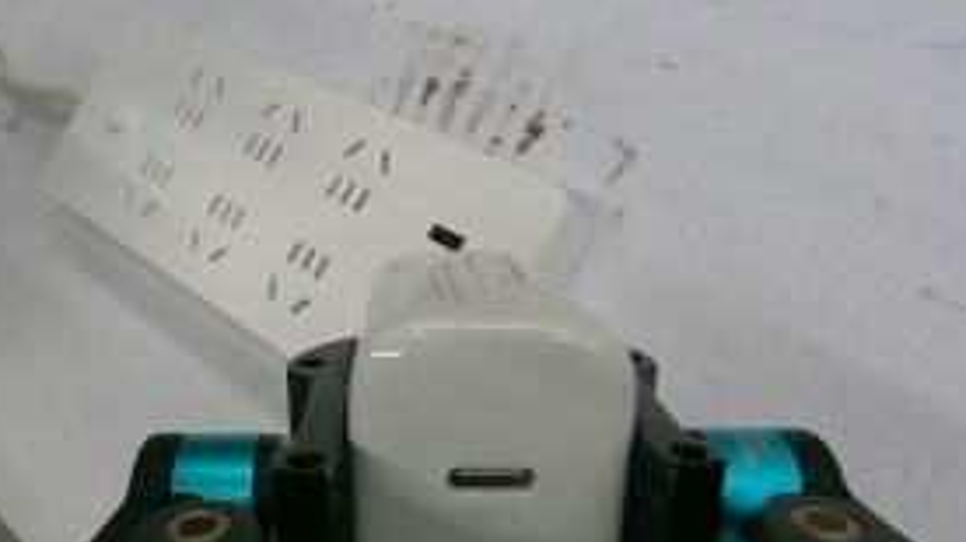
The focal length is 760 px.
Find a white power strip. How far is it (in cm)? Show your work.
Location: (264, 183)
Opposite edges: (260, 336), (359, 101)
Apparent size = sqrt((359 - 260)^2 + (336 - 101)^2) = 255 px
True size ≈ 8.6 cm
Depth = focal length * true size / apparent size = 760 * 8.6 / 255 = 25.6 cm
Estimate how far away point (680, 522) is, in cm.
7.9
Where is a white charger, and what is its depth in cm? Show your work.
Location: (491, 382)
Opposite edges: (355, 494), (621, 494)
Apparent size = 621 - 355 = 266 px
True size ≈ 3.0 cm
Depth = focal length * true size / apparent size = 760 * 3.0 / 266 = 8.6 cm
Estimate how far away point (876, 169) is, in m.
0.208
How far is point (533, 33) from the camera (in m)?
0.266
